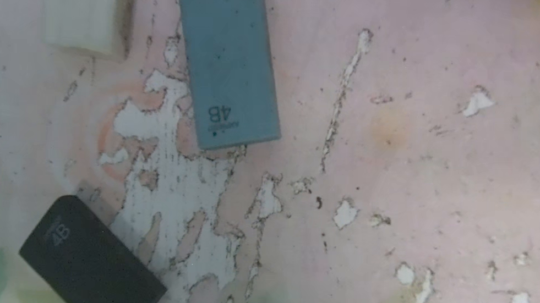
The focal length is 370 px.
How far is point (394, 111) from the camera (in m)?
0.11
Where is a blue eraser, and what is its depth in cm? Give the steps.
Position in the image: (223, 4)
Edge pixels: (188, 64), (270, 54)
Span in pixels = sqrt((270 - 188)^2 + (64 - 54)^2) = 83 px
True span: about 2.4 cm
Distance from the camera = focal length * true span / span in pixels = 370 * 2.4 / 83 = 10.7 cm
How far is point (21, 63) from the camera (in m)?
0.12
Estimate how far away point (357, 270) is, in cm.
11.4
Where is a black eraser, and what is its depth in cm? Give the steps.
Position in the image: (87, 265)
Edge pixels: (62, 297), (120, 240)
Span in pixels = sqrt((120 - 62)^2 + (297 - 240)^2) = 81 px
True span: about 2.5 cm
Distance from the camera = focal length * true span / span in pixels = 370 * 2.5 / 81 = 11.4 cm
